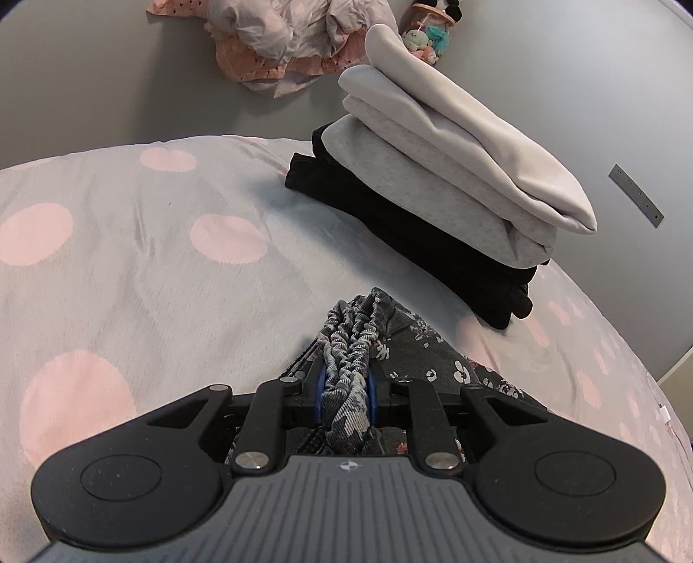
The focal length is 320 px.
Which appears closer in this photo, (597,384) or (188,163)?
(188,163)

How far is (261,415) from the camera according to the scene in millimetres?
78

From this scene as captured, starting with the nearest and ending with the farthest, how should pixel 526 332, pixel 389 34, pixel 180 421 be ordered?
pixel 180 421 → pixel 389 34 → pixel 526 332

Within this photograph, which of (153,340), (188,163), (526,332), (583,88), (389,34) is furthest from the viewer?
(583,88)

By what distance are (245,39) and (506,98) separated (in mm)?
1441

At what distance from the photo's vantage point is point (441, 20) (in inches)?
49.77

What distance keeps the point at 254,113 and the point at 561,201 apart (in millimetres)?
1358

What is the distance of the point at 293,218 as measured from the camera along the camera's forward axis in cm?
32.7

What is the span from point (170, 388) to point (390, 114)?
0.27m

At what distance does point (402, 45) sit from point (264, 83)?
1.11 m

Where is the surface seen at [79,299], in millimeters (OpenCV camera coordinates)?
(-168, 7, 148)

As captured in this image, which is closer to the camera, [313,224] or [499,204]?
[499,204]

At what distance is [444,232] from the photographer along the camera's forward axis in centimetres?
32.8

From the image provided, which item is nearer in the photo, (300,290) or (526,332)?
(300,290)

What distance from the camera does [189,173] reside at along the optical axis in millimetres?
302

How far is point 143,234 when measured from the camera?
0.21 m

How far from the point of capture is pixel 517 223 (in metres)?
0.26

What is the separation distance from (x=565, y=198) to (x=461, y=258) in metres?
0.14

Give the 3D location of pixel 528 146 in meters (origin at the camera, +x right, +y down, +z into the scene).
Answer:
(0.166, -0.130, 0.242)

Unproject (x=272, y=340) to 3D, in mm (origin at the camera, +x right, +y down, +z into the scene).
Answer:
(-50, 35, 206)

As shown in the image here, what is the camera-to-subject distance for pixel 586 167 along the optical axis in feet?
4.22

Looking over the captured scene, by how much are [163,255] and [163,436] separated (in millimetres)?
186

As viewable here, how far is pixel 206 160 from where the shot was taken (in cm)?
33.8
